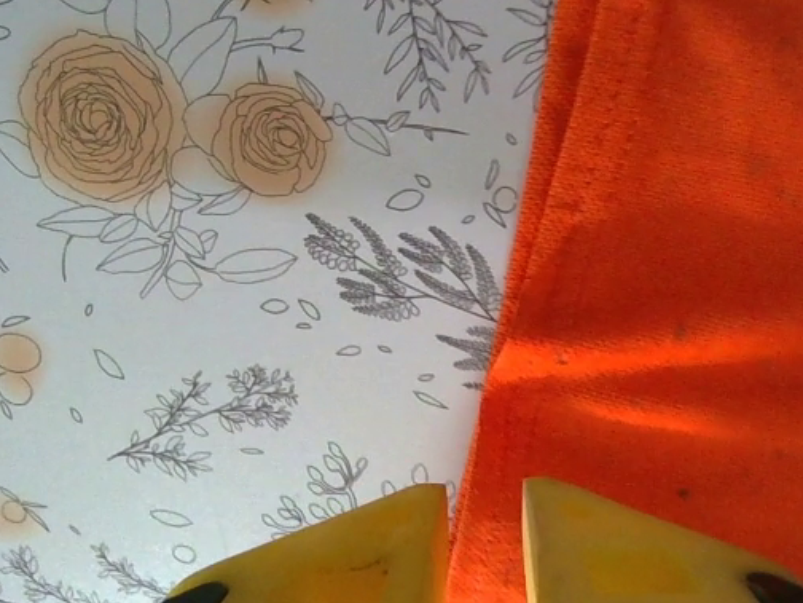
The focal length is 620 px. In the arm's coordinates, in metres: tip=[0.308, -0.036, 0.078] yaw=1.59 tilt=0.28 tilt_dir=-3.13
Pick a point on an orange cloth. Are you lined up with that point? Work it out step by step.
Orange cloth: at (735, 354)
Going straight down, the gripper lands at: (483, 381)
Error right in the image: about 0.061 m
Error up in the image: about 0.006 m
Image right, in the arm's axes = (cos(yaw), sin(yaw)) = (cos(1.59), sin(1.59)) = (-0.019, 1.000)
Image up, in the arm's axes = (-sin(yaw), cos(yaw)) = (-1.000, -0.019)
Move = error right * image right + error up * image up = 0.061 * (-0.019, 1.000) + 0.006 * (-1.000, -0.019) = (-0.007, 0.061) m
Target = tip + move = (0.308, -0.036) + (-0.007, 0.061) = (0.301, 0.025) m
Length of the move = sqrt((-0.007)^2 + 0.061^2) = 0.061 m
Lined up (within 0.02 m)? 0.061 >= 0.02, so no
